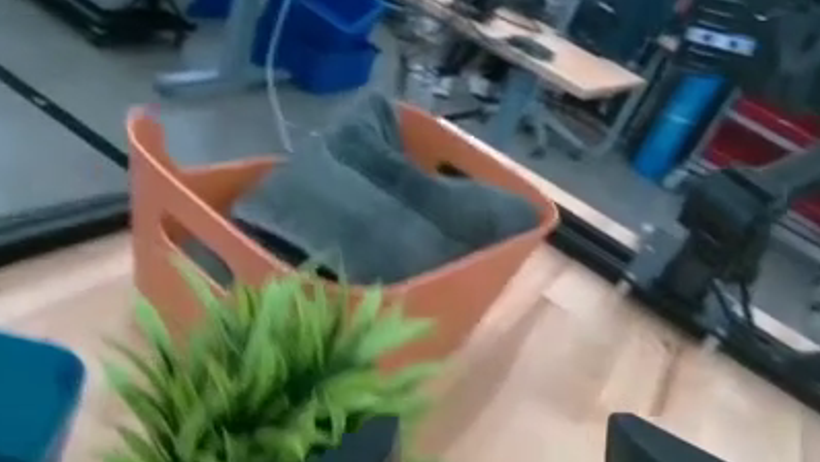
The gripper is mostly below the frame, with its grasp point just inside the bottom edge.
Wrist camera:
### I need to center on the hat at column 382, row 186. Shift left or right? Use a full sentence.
From the hand's current position, the hat at column 382, row 186 is to the left.

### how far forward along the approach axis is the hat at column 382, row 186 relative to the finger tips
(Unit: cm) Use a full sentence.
Projected onto the approach axis, the distance from the fingertips to the hat at column 382, row 186 comes to 33.9 cm.

